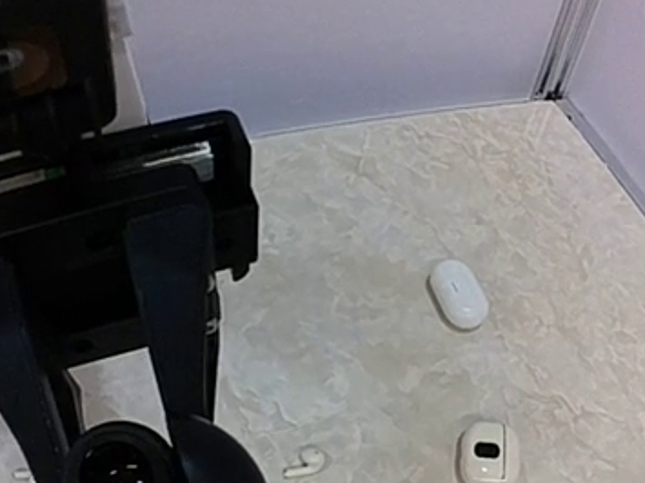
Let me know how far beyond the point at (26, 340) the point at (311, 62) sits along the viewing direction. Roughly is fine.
It's 543 millimeters deeper.

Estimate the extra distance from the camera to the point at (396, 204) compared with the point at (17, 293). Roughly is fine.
479 millimeters more distance.

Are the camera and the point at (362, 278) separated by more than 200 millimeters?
yep

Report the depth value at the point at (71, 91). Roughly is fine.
I'd estimate 102 millimeters.

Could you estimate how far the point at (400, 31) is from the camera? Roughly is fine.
I'd say 672 millimeters.

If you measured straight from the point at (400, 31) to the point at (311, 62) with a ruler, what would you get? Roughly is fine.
Roughly 107 millimeters in a straight line.

